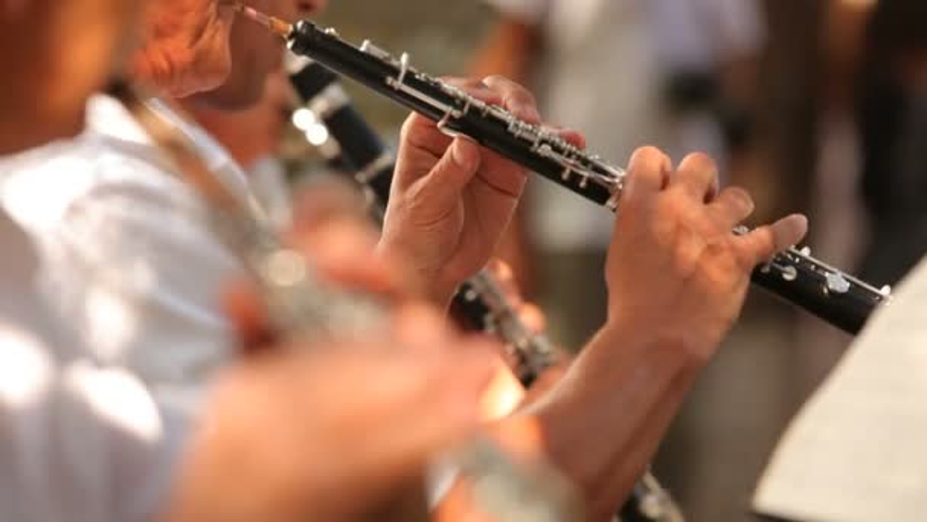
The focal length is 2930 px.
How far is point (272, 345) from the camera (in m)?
1.704
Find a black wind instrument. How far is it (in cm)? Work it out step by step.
Pixel: (561, 165)
Opposite edges: (273, 19), (868, 312)
Apparent size = √((868 − 273)² + (312 − 19)²) = 663 px
True size ≈ 54.0 cm
Depth = focal length × true size ÷ apparent size = 2930 × 54.0 ÷ 663 = 238.6 cm
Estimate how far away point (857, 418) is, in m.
1.978
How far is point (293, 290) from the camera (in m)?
1.711
